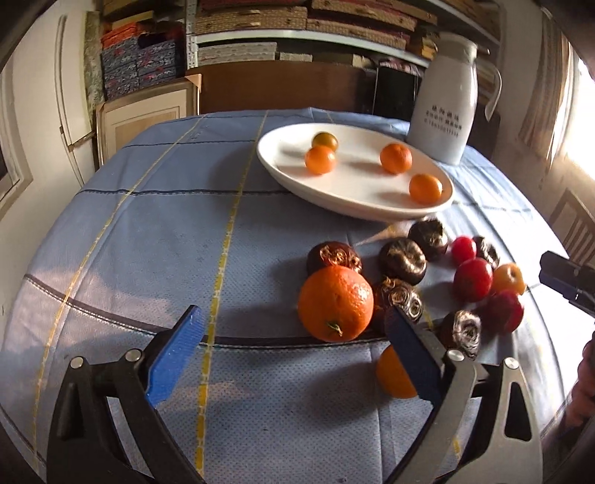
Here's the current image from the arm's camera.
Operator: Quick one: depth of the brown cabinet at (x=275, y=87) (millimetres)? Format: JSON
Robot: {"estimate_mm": 925}
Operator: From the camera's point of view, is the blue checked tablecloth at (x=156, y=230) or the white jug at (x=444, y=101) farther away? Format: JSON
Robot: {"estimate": "white jug"}
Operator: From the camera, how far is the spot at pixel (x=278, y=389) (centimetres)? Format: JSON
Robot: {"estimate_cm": 11.4}
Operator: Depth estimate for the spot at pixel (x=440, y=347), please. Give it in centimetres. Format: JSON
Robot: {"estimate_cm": 6.7}
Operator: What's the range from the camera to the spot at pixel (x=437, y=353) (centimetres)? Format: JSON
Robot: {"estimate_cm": 6.4}
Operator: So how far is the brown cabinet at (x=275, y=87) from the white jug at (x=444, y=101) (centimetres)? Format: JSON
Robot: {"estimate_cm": 87.4}
